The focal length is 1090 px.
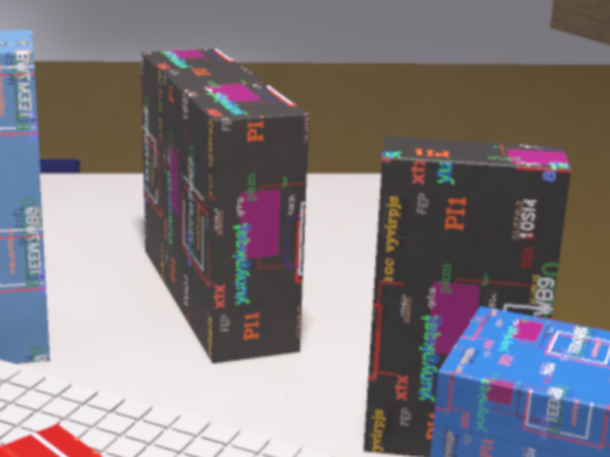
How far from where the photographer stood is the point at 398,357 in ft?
1.973

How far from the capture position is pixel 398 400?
61.1 cm

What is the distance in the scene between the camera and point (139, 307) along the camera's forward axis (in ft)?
2.613

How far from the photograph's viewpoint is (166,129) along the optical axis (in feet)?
2.553

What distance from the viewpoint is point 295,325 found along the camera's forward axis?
2.393 ft

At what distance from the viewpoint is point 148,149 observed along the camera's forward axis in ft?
2.773

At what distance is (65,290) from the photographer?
82.0 centimetres

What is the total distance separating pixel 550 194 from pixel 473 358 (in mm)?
147

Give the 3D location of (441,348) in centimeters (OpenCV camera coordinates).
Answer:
(7.4, 6.6, 59.7)

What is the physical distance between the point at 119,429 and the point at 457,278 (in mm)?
205

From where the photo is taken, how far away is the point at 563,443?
1.388 ft

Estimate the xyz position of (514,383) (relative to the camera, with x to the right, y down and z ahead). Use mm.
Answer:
(81, 60, 426)

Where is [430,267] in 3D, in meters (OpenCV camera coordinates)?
(0.066, 0.021, 0.581)

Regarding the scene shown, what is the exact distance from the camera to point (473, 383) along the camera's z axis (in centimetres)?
43.0
